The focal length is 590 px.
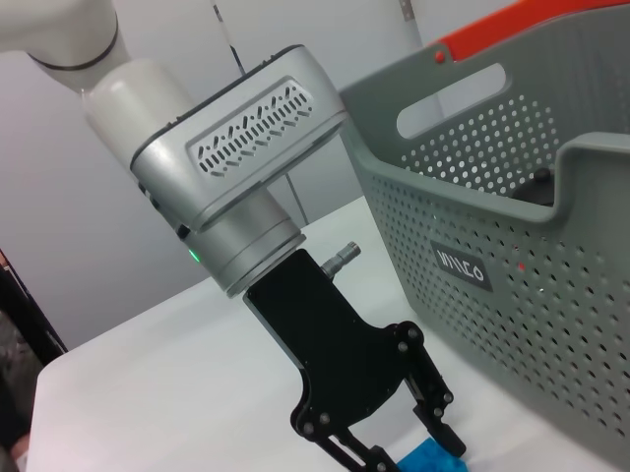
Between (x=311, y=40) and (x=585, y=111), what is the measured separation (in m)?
0.39

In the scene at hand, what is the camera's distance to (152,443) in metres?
0.48

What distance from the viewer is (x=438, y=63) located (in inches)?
19.25

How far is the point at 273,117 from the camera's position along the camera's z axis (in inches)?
10.80

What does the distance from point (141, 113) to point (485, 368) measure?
257 millimetres

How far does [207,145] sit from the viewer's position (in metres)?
0.27

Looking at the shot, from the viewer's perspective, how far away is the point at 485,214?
0.29 metres

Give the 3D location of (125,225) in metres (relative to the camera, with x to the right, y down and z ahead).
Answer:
(-0.264, -0.018, 0.810)

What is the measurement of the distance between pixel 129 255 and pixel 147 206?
0.246 ft

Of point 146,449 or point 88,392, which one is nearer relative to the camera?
point 146,449

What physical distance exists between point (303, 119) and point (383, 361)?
0.432 feet

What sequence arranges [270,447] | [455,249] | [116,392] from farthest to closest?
[116,392] > [270,447] > [455,249]

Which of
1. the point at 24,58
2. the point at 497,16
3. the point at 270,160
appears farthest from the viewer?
the point at 24,58

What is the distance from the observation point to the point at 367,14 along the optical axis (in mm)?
799

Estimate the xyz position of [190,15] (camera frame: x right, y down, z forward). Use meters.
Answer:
(-0.162, -0.279, 0.748)

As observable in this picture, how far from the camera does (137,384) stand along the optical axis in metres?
0.57

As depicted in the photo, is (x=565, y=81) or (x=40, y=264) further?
(x=40, y=264)

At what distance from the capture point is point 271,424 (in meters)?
0.44

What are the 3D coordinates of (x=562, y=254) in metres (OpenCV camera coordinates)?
(0.101, 0.006, 0.252)

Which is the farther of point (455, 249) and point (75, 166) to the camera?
point (75, 166)

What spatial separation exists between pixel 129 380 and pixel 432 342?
306 millimetres

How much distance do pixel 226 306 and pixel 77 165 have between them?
300 mm

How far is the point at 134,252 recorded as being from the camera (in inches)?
32.44
